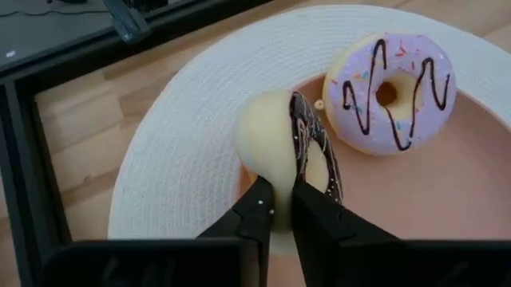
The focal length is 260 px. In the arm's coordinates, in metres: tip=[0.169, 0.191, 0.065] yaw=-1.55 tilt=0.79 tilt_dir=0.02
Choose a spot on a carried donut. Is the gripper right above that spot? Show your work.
Carried donut: pixel (284, 151)
Going straight down, the gripper lands at: (281, 191)
Error right in the image: about 0.000 m
Error up in the image: about 0.011 m
Image right, in the arm's axes = (cos(yaw), sin(yaw)) = (cos(-1.55), sin(-1.55)) = (0.021, -1.000)
Image up, in the arm's axes = (-sin(yaw), cos(yaw)) = (1.000, 0.021)
Move = error right * image right + error up * image up = 0.000 * (0.021, -1.000) + 0.011 * (1.000, 0.021) = (0.011, 0.000) m
Goal = tip + move = (0.169, 0.191) + (0.011, 0.000) = (0.180, 0.191) m
Length of the move = sqrt(0.011^2 + 0.000^2) = 0.011 m
Lined up (within 0.02 m)? 0.011 < 0.02, so yes
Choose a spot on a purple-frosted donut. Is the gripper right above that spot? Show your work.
Purple-frosted donut: pixel (389, 91)
Going straight down, the gripper lands at: (281, 191)
Error right in the image: about 0.078 m
Error up in the image: about 0.076 m
Image right, in the arm's axes = (cos(yaw), sin(yaw)) = (cos(-1.55), sin(-1.55)) = (0.021, -1.000)
Image up, in the arm's axes = (-sin(yaw), cos(yaw)) = (1.000, 0.021)
Move = error right * image right + error up * image up = 0.078 * (0.021, -1.000) + 0.076 * (1.000, 0.021) = (0.078, -0.076) m
Goal = tip + move = (0.169, 0.191) + (0.078, -0.076) = (0.247, 0.115) m
Length of the move = sqrt(0.078^2 + (-0.076)^2) = 0.109 m
Lined up (within 0.02 m)? 0.109 >= 0.02, so no
